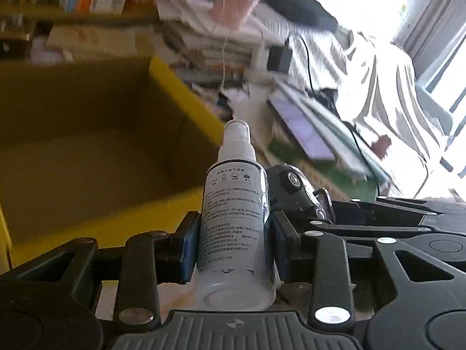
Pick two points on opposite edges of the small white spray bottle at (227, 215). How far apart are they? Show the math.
Actual size ≈ 2.7 cm
Edge pixels: (201, 214), (269, 217)
Size in the image = √((269 − 201)² + (217 − 214)²) = 68 px
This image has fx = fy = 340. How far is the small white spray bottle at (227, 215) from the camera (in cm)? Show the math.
Depth = focal length × actual size ÷ size in the image = 340 × 2.7 ÷ 68 = 13.5 cm
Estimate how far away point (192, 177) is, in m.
0.395
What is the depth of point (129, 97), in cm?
43.3
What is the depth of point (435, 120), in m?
2.843
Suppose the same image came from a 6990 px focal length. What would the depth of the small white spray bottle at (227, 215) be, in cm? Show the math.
Depth = focal length × actual size ÷ size in the image = 6990 × 2.7 ÷ 68 = 277.5 cm
